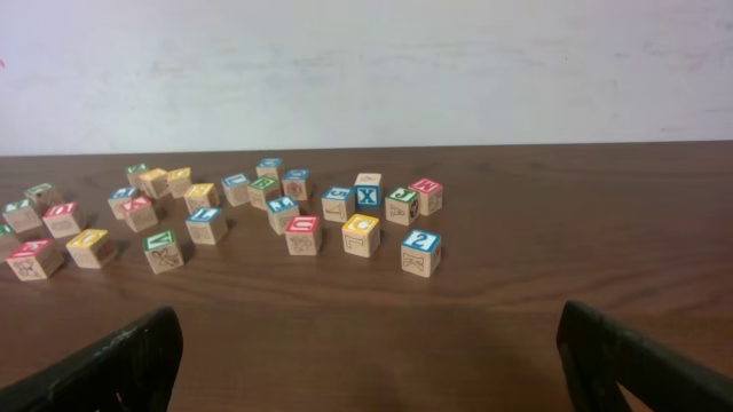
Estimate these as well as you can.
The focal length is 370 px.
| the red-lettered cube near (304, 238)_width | 3.5 centimetres |
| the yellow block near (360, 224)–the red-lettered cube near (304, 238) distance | 5.8 centimetres |
